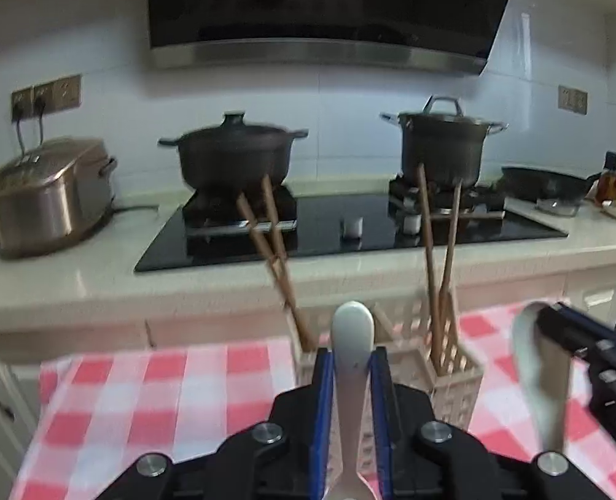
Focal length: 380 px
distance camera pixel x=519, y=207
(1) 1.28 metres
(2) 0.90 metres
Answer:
2
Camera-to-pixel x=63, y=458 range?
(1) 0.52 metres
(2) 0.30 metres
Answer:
2
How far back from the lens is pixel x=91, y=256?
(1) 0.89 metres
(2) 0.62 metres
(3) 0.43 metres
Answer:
2
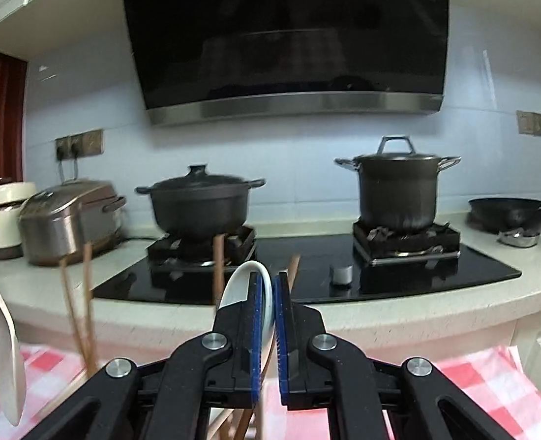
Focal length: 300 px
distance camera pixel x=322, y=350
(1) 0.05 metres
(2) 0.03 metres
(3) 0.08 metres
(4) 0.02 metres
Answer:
3
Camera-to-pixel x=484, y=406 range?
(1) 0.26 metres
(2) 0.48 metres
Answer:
1
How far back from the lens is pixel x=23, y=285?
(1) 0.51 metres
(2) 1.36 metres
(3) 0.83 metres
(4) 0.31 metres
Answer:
1
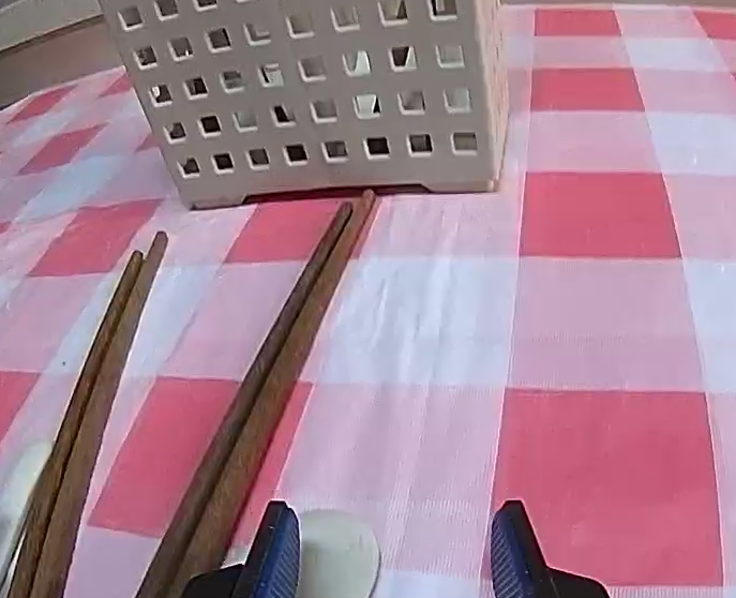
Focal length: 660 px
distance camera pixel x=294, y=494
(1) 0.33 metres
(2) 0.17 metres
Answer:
2
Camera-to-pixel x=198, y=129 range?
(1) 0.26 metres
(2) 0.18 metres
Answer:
1
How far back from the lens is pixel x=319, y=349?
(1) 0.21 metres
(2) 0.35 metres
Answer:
1
